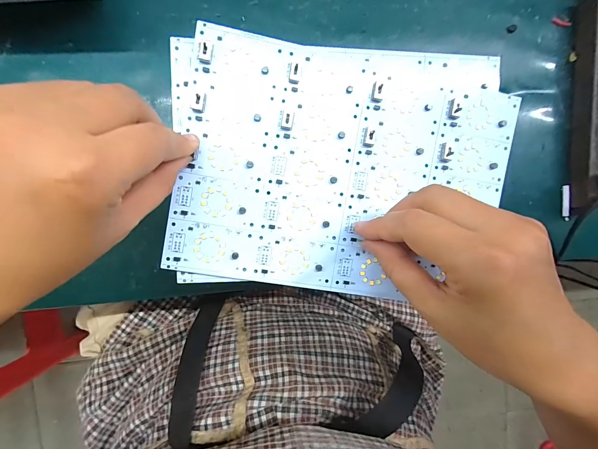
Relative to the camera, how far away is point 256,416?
255 millimetres

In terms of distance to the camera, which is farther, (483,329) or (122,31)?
(122,31)

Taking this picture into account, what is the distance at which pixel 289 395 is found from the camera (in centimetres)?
25.5

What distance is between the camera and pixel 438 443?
1171 mm

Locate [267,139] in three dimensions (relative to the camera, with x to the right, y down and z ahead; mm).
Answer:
(-22, -59, 204)

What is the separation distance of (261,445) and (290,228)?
143 mm

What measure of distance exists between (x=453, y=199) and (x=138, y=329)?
34.2 cm

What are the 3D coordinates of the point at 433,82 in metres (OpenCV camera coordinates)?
(0.099, -0.105, 0.217)

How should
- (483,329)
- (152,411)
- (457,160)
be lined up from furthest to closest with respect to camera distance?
(152,411) → (457,160) → (483,329)

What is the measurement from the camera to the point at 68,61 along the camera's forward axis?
22.8 cm

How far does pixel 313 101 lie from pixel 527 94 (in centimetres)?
21.6

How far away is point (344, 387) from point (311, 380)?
3.2cm

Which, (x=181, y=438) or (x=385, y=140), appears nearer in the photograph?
(x=385, y=140)

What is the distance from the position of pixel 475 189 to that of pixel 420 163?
48 millimetres

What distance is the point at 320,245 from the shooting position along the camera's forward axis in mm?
214

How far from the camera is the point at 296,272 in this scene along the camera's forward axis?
0.696 ft

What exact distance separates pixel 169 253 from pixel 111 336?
20.5 cm

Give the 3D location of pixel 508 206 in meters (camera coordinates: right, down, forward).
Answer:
(0.201, -0.017, 0.282)

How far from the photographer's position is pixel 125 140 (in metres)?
0.130

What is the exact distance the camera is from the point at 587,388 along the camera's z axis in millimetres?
154

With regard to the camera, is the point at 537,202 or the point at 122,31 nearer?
the point at 122,31

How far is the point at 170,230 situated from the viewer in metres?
0.201

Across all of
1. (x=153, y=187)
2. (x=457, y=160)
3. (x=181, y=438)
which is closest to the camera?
(x=153, y=187)
